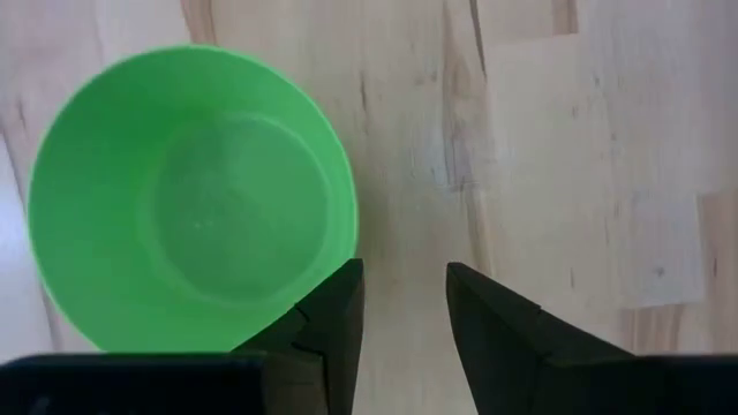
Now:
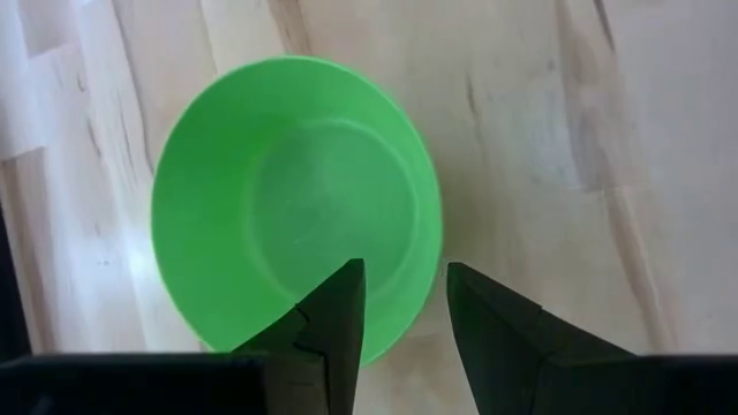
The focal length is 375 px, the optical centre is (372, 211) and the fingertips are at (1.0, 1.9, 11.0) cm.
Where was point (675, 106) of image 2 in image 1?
[524, 128]
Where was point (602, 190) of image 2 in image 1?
[464, 192]
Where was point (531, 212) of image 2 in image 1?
[405, 206]
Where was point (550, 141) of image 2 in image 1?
[427, 144]
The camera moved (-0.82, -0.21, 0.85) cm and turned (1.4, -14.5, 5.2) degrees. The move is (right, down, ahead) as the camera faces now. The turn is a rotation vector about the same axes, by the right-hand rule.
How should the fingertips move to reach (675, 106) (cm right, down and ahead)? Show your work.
Same point in image 1: (524, 128)
Lens distortion: small, but the point shifts too little to triangulate reliably
Depth by eye ~ 13.7 cm
Right of the camera = (x - centre x) * depth / focal length = (675 - 372) * 13.7 / 375 = 11.1 cm
Down from the camera = (y - centre y) * depth / focal length = (106 - 211) * 13.7 / 375 = -3.8 cm
Offset = (right, down, depth) - fingertips = (11.1, -3.8, 13.7) - (1.0, 1.9, 11.0) = (10.1, -5.7, 2.7) cm
If I closed now, would that point be between the fingertips? no
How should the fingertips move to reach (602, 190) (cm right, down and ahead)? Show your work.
Same point in image 1: (464, 192)
Lens distortion: small
Without the rotation = (464, 192) rotated by (-1.4, 14.5, -5.2) degrees = (571, 186)
Shift in x = 571 - 602 = -31 px
Pixels from centre = 571 - 372 = 199 px
Depth = (focal length * move right - pixels from centre * move ahead) / shift = (375 * (-0.82) - 199 * 0.85) / (-31) = (-307.5 - 169.15) / (-31) = -476.65 / (-31) = 15.4 cm
Right of the camera ~ 9.6 cm
Down from the camera ~ -0.9 cm
Offset = (right, down, depth) - fingertips = (9.6, -0.9, 15.4) - (1.0, 1.9, 11.0) = (8.6, -2.8, 4.4) cm
If I closed now, would that point be between the fingertips? no
